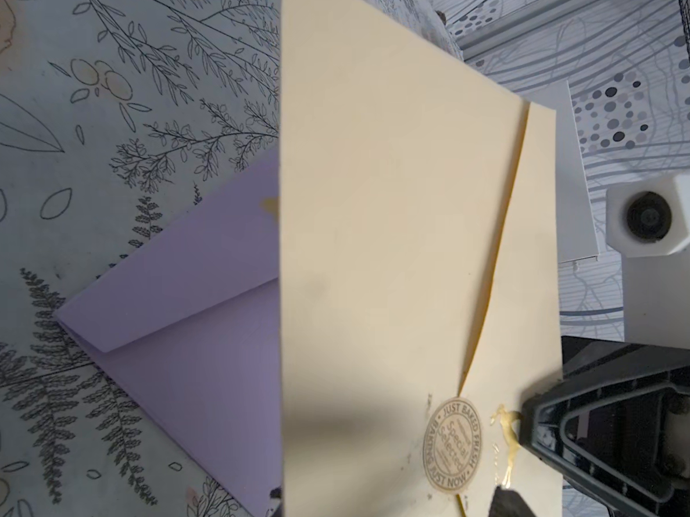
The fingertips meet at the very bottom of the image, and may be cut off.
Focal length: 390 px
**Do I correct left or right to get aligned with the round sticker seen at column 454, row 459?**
Going by the photo, right.

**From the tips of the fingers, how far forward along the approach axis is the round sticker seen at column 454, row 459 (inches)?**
Looks like 0.7 in.

